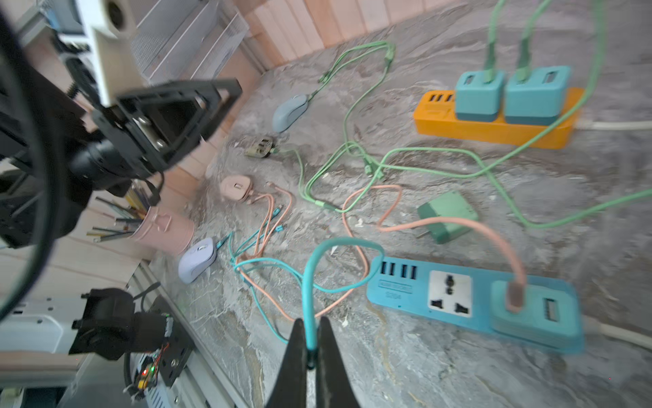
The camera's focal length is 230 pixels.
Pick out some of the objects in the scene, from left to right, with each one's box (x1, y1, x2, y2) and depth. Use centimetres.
- white computer mouse: [178, 237, 217, 284], 47.5 cm
- gray computer mouse: [272, 95, 308, 133], 54.2 cm
- blue power strip: [367, 257, 584, 353], 20.8 cm
- orange power strip: [414, 88, 584, 149], 30.7 cm
- green power adapter: [417, 191, 478, 244], 24.9 cm
- teal power adapter: [455, 70, 506, 122], 24.7 cm
- teal power adapter: [490, 280, 583, 348], 15.9 cm
- teal power adapter: [504, 66, 572, 125], 21.1 cm

